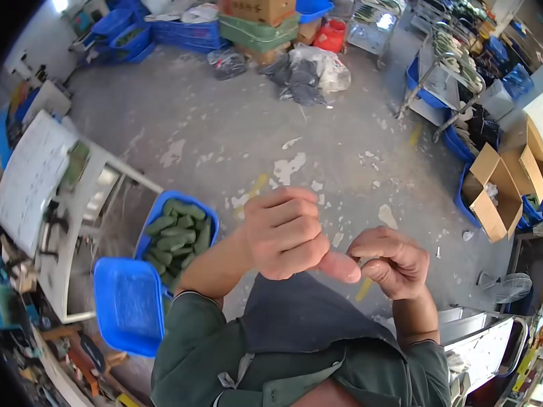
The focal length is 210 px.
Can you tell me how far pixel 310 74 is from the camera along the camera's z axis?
1.481m

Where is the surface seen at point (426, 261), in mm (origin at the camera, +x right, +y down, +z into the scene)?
(149, 56, 157)

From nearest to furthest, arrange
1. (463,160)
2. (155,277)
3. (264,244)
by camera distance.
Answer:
(264,244) < (155,277) < (463,160)

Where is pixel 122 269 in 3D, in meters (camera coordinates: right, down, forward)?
(-0.984, 0.417, 1.068)

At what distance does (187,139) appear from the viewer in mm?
1551

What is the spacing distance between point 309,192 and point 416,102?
1825 mm

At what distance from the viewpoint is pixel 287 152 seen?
148.6 centimetres

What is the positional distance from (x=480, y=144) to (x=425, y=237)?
3.228 ft

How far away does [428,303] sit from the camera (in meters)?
0.219

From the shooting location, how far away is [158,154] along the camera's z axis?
156.4 cm

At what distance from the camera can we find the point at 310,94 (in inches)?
59.22

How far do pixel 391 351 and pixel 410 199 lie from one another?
4.725 ft

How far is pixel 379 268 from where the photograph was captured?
6.50 inches

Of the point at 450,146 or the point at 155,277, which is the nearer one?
the point at 155,277

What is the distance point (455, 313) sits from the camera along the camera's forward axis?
0.886 metres

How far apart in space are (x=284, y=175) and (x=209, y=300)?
46.96 inches

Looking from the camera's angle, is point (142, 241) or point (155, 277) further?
point (142, 241)

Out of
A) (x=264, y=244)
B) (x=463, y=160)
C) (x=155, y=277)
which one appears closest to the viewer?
(x=264, y=244)

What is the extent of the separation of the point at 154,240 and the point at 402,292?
1.451 meters

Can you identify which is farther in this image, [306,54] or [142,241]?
[306,54]

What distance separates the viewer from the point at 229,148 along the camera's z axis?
1.517m

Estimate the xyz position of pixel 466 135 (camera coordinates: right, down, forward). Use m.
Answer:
(1.589, -0.591, 1.101)

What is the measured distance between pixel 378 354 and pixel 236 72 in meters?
1.984
